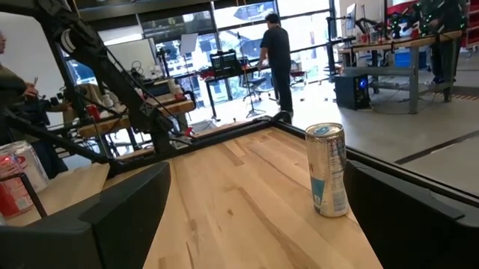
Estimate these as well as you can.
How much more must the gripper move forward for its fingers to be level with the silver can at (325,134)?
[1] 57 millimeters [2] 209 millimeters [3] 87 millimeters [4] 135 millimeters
[2] 209 millimeters

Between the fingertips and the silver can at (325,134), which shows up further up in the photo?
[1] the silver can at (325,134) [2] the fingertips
[1] the silver can at (325,134)

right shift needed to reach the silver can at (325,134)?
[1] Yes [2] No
[1] Yes

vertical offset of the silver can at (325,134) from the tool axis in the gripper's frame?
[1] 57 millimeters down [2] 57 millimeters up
[1] 57 millimeters down

